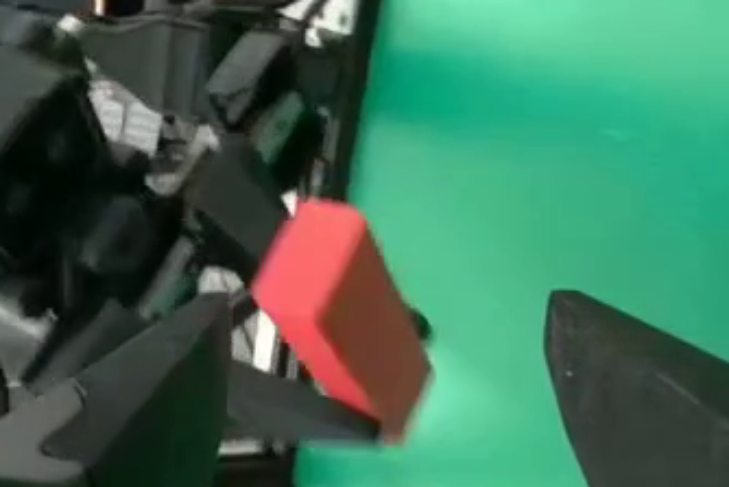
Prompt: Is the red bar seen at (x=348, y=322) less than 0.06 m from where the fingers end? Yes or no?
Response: Yes

